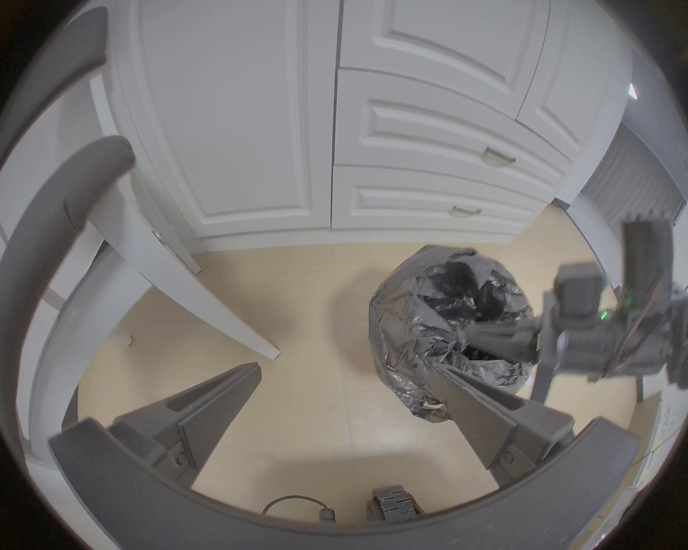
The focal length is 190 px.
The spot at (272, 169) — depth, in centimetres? 33.8 centimetres.
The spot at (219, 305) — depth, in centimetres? 16.9 centimetres.
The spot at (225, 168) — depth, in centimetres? 31.2 centimetres.
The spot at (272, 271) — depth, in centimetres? 51.2 centimetres.
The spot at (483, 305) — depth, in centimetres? 26.9 centimetres.
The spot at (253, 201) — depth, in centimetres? 39.8 centimetres.
